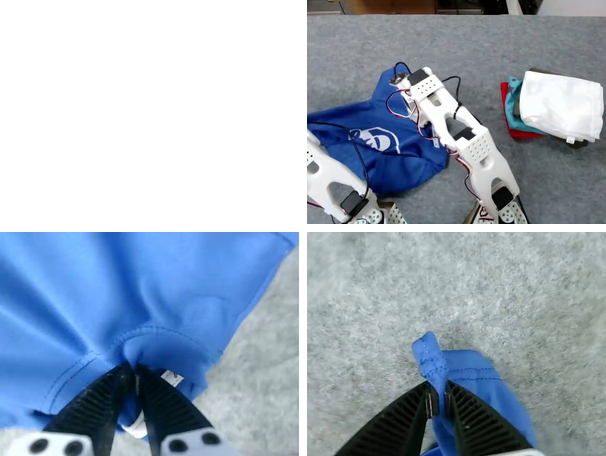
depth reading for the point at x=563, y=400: 19.3 centimeters
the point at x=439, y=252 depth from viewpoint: 16.5 centimeters
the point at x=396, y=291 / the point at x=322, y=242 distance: 6.0 centimeters
